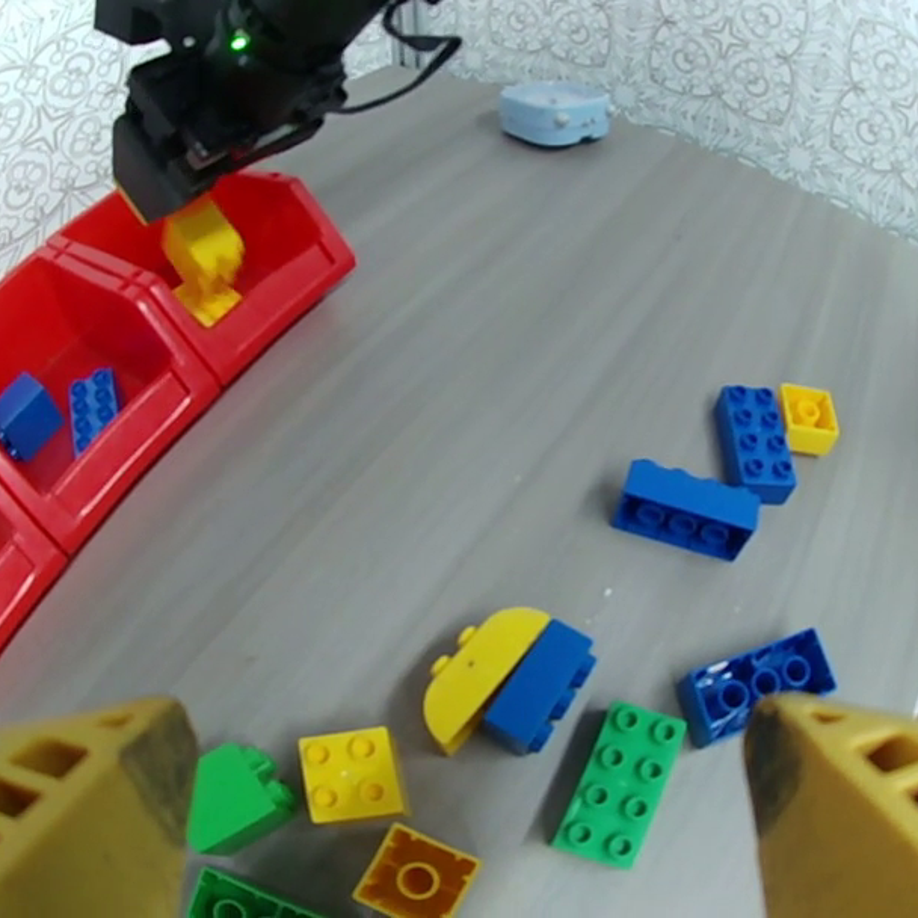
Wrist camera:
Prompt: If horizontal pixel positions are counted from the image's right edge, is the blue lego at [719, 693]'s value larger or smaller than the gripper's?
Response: smaller

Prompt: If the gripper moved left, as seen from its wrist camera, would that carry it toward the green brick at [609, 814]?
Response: no

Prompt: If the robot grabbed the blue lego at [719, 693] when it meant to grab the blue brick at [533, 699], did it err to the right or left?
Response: right

